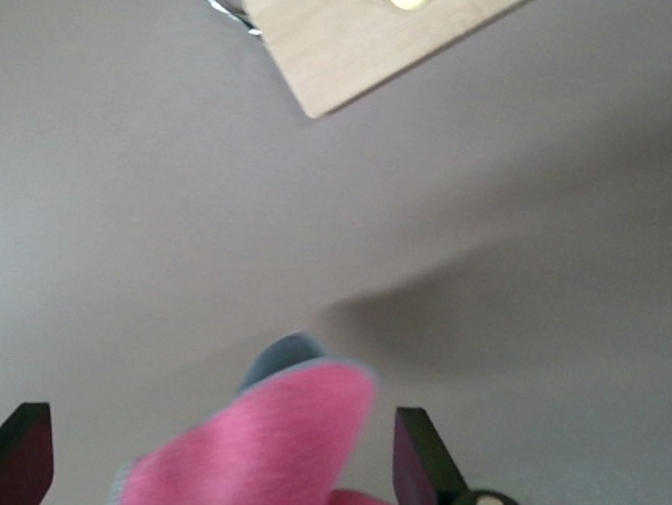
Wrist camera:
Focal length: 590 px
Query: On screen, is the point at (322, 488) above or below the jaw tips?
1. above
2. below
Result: 2
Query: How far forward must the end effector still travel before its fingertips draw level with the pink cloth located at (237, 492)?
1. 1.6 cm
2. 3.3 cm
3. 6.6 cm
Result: 2
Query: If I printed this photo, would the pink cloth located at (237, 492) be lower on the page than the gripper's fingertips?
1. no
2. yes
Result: 2
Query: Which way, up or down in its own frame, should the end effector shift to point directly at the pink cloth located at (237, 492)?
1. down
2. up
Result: 1
